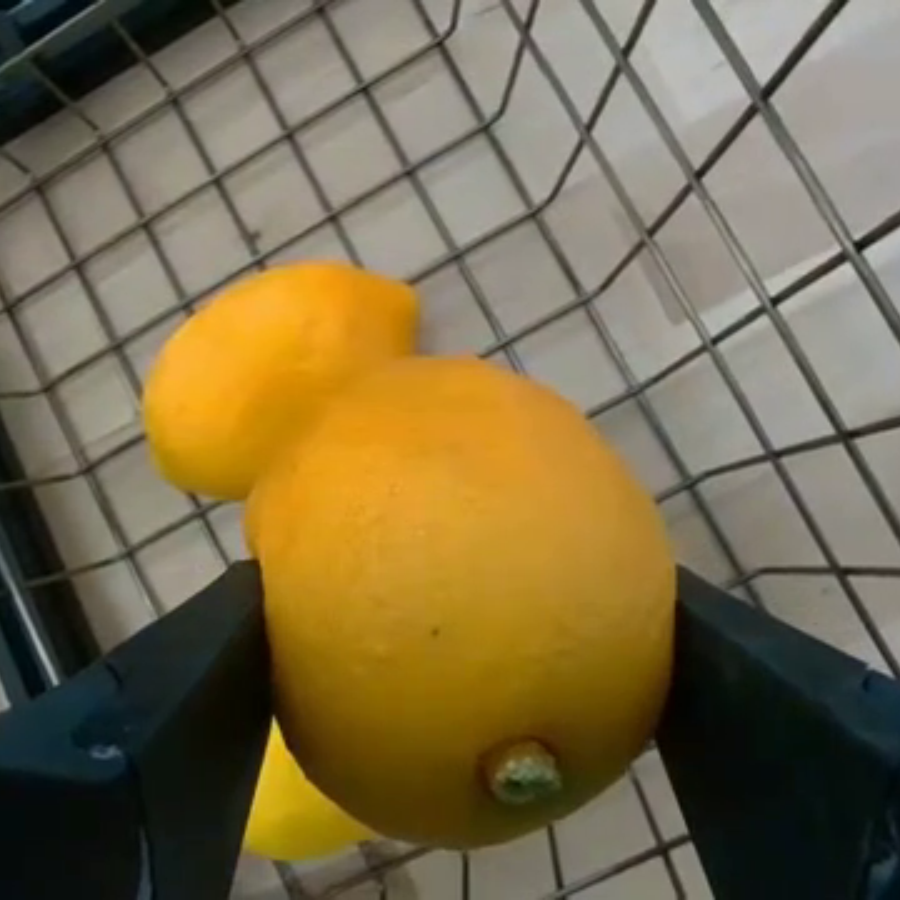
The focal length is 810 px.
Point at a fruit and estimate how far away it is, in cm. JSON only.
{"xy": [453, 526], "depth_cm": 8.3}
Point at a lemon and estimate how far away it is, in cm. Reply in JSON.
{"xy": [298, 826], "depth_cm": 18.3}
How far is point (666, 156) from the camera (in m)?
0.21
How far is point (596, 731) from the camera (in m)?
0.08
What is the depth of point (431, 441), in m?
0.09
